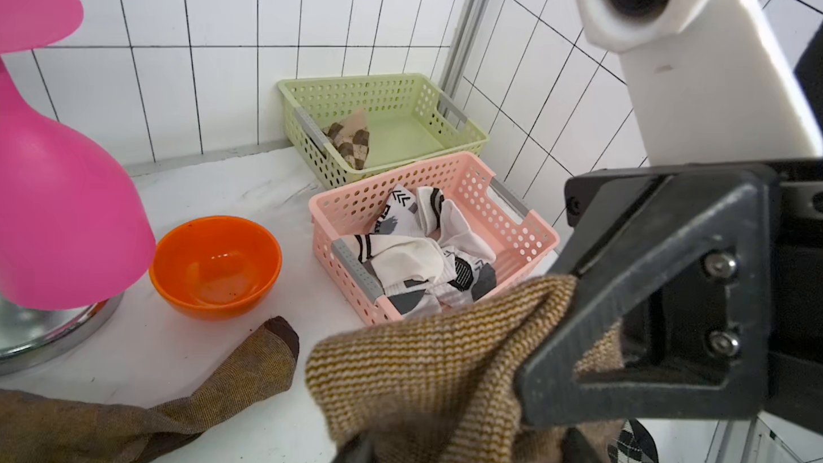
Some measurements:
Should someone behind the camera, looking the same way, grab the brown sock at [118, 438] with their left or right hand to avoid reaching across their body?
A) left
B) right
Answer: A) left
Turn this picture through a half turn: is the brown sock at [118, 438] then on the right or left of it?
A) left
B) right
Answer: B) right
